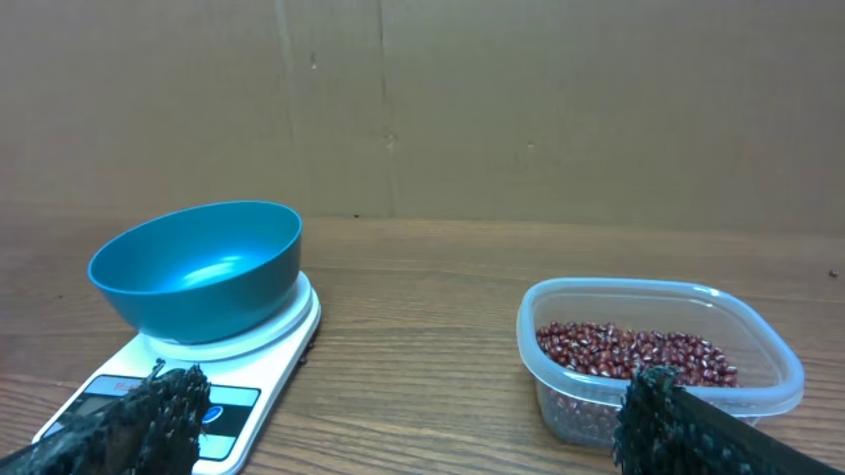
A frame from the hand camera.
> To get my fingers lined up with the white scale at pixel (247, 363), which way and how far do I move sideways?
13.8 cm to the left
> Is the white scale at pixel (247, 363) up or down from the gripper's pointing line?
down
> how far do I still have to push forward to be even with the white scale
approximately 19.5 cm
